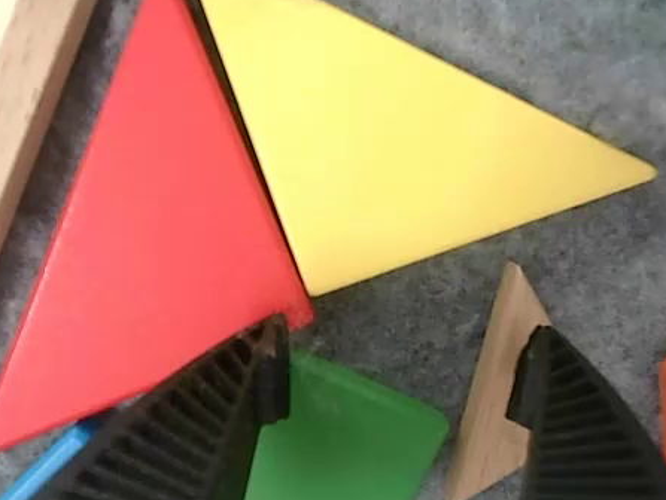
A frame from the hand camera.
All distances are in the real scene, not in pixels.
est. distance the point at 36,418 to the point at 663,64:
130 millimetres
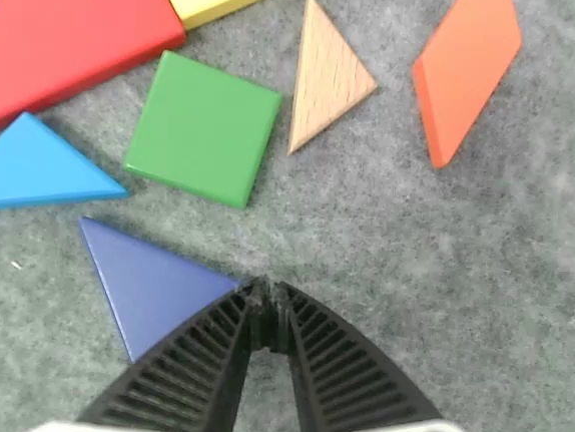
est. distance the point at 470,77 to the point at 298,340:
99 millimetres
